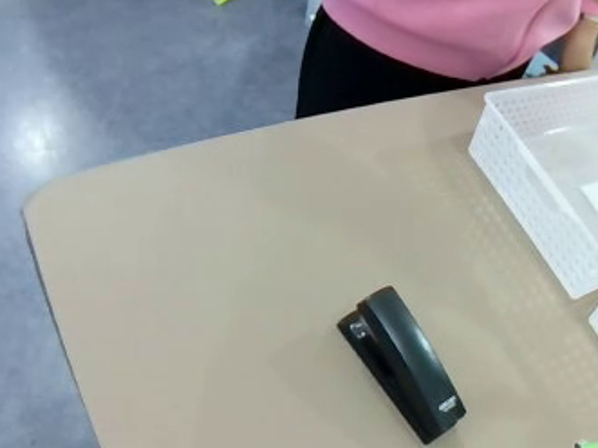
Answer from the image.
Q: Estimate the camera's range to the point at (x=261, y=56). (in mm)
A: 2064 mm
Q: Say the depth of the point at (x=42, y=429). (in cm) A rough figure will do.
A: 125 cm
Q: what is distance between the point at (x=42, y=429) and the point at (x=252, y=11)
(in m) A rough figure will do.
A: 1.53 m
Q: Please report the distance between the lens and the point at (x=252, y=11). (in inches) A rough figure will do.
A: 86 in
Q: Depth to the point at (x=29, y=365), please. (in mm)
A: 1332 mm
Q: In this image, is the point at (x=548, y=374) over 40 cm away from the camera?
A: yes
